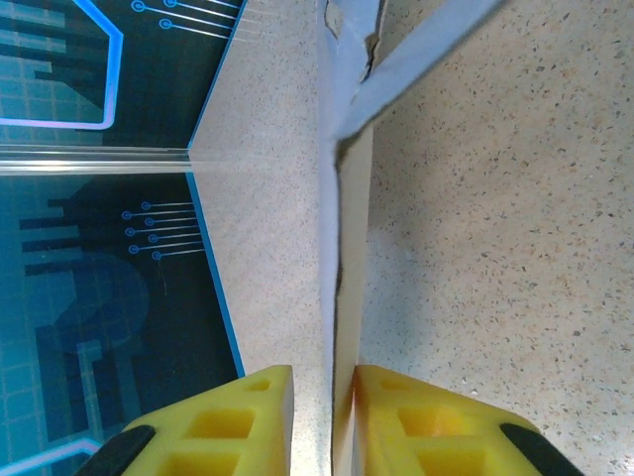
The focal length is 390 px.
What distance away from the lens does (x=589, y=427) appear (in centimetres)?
23.3

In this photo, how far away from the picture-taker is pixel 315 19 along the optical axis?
0.409 m

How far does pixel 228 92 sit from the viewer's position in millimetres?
611

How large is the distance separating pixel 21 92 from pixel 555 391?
774 mm

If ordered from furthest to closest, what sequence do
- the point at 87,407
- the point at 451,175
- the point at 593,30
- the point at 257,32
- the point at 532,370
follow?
the point at 87,407, the point at 257,32, the point at 451,175, the point at 532,370, the point at 593,30

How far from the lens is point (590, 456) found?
0.767 ft

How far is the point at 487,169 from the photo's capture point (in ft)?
0.881

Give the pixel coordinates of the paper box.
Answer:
(347, 297)

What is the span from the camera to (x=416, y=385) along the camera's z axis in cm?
7.8

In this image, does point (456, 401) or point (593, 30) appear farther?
point (593, 30)

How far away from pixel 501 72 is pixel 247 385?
0.261m

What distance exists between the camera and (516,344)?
26.5cm

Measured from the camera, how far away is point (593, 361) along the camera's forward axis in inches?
8.93

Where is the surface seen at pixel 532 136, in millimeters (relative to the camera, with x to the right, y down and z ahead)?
(135, -66, 242)

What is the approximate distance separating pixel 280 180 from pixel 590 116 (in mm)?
353

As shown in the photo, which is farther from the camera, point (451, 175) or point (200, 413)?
point (451, 175)

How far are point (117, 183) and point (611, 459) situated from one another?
0.833 meters

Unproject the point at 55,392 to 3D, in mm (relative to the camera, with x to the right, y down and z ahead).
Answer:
(-408, 233, 596)
